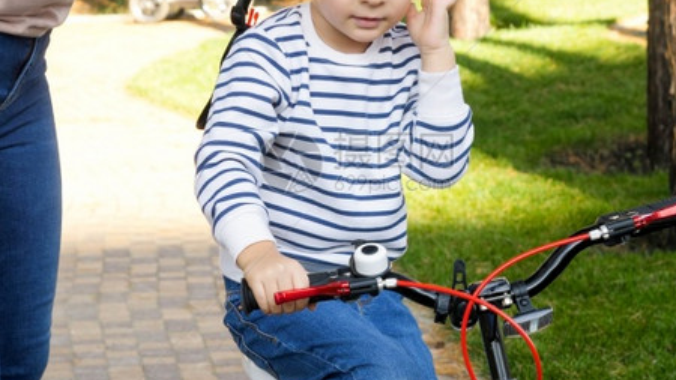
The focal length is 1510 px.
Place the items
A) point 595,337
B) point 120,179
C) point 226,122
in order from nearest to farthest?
point 226,122 < point 595,337 < point 120,179

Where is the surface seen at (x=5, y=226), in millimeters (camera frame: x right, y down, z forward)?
(-639, 69, 2916)

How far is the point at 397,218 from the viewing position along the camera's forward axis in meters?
2.83

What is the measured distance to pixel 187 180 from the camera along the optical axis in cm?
910

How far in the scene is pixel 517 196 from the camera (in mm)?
7947

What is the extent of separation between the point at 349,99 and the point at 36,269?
2.38 feet

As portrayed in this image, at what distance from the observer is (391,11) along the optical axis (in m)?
2.69

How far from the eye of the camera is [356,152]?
2.79 metres

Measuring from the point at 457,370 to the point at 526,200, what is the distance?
7.99 feet

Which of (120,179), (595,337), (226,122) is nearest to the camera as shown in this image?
(226,122)

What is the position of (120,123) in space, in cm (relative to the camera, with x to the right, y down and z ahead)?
(-158, -48, 1100)

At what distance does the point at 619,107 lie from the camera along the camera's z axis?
10000 mm

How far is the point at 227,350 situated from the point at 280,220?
3.14 metres

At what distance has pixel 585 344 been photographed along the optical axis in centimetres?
542

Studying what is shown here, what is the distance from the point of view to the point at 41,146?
294 centimetres

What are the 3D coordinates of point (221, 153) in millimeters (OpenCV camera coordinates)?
(-201, -62, 2611)

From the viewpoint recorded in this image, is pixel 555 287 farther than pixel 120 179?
No

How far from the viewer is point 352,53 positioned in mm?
2824

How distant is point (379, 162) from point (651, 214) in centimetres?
60

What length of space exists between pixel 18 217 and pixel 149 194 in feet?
19.2

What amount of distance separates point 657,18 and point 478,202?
4.42 ft

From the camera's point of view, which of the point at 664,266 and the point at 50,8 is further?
the point at 664,266

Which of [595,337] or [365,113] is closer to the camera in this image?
[365,113]
